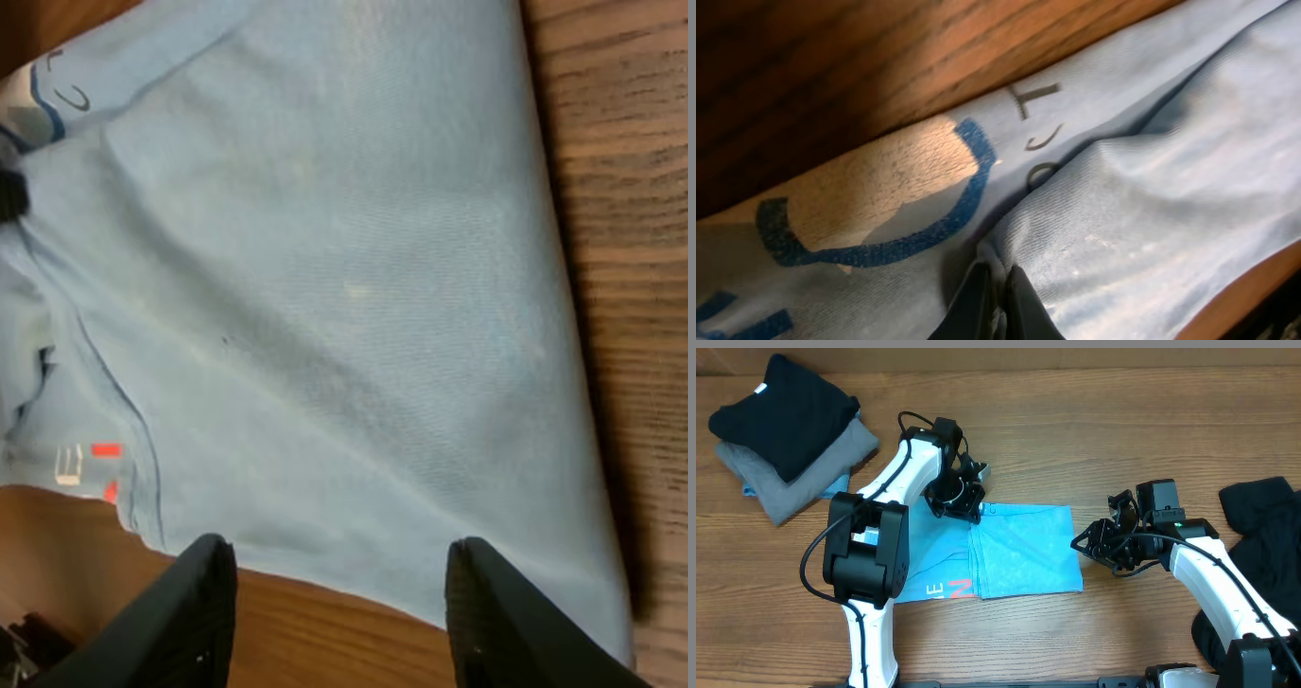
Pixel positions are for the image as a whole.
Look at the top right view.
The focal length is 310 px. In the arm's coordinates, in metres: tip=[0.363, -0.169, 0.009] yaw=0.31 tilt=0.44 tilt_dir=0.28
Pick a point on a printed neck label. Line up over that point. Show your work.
Printed neck label: pixel (885, 198)
Going straight down, the gripper lands at: (979, 251)
Offset right in the image: about -0.027 m
Offset up in the image: about 0.028 m
Image right, in the arm's axes = (cos(yaw), sin(yaw)) = (cos(0.31), sin(0.31)) = (0.952, 0.305)
Image up, in the arm's axes = (-sin(yaw), cos(yaw)) = (-0.305, 0.952)
Move = offset right * image right + offset up * image up = -0.027 * (0.952, 0.305) + 0.028 * (-0.305, 0.952) = (-0.034, 0.018) m
Target = tip + move = (0.363, -0.169) + (-0.034, 0.018) = (0.329, -0.151) m
Length of the move = sqrt((-0.034)^2 + 0.018^2) = 0.038 m
Lined up before moving (within 0.02 m)? 0.038 >= 0.02, so no
